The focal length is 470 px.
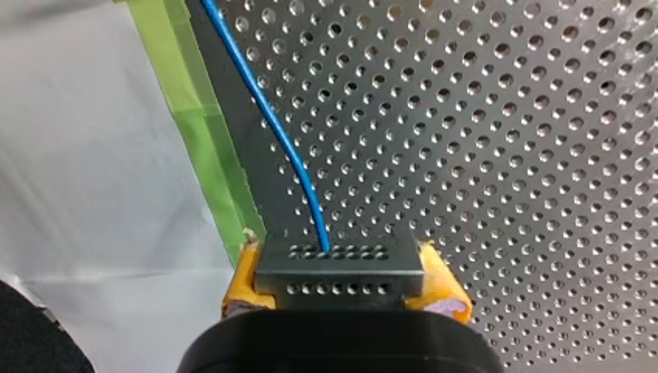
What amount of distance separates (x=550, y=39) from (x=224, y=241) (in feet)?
0.974

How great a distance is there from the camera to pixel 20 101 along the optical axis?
0.386 m

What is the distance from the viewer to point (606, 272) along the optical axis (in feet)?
1.217

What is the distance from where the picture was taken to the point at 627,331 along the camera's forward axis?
0.397m

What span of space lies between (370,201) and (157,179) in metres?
0.182

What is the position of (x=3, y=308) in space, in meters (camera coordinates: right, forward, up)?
(-0.369, 0.527, -0.123)

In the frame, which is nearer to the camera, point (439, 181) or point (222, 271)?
point (439, 181)

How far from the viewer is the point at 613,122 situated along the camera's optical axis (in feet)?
1.019

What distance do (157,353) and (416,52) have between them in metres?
0.430

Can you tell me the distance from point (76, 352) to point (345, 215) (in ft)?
1.367

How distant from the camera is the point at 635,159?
12.62 inches

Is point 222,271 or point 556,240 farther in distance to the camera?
point 222,271

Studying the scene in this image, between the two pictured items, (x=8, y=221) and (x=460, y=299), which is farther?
(x=8, y=221)

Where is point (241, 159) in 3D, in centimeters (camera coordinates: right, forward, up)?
(-7.1, 37.1, 3.2)

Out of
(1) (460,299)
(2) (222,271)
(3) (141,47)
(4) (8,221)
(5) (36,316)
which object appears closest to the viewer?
(1) (460,299)

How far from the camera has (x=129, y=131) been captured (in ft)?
1.248

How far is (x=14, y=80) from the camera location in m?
0.375

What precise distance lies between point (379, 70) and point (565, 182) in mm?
157

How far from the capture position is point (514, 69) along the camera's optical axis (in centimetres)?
30.3

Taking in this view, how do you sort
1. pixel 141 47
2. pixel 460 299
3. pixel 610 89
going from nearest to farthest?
pixel 460 299 → pixel 610 89 → pixel 141 47

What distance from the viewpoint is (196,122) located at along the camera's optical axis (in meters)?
0.361

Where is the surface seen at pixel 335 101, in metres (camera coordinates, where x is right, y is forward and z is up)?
(0.004, 0.333, 0.070)

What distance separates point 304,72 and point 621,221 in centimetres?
25.6
